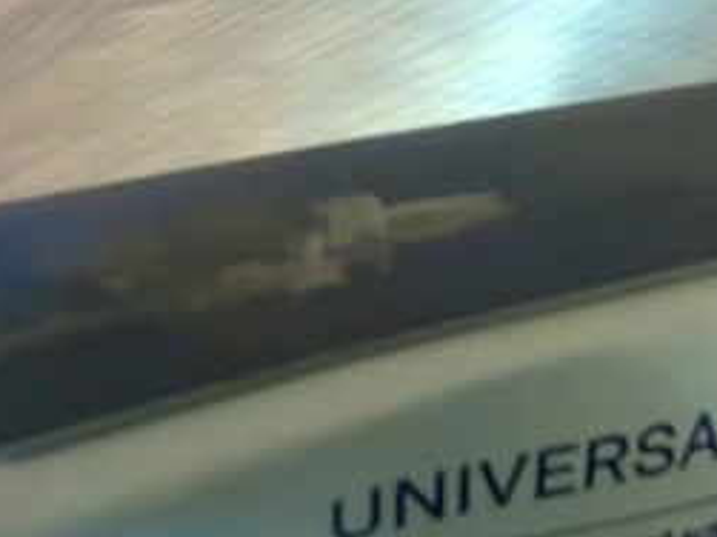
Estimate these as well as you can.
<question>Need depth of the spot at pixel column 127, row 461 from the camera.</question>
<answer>Approx. 4.6cm</answer>
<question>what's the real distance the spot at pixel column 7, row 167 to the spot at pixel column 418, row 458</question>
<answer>Approx. 27.0cm</answer>
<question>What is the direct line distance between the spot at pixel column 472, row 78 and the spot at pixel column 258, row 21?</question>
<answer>Approx. 6.1cm</answer>
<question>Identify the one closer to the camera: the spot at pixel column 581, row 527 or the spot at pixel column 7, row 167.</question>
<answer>The spot at pixel column 581, row 527</answer>
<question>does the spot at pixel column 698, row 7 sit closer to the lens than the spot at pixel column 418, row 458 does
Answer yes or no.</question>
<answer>No</answer>
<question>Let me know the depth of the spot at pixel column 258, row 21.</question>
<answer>Approx. 26.4cm</answer>
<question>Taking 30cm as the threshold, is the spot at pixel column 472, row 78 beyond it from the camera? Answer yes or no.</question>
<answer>No</answer>
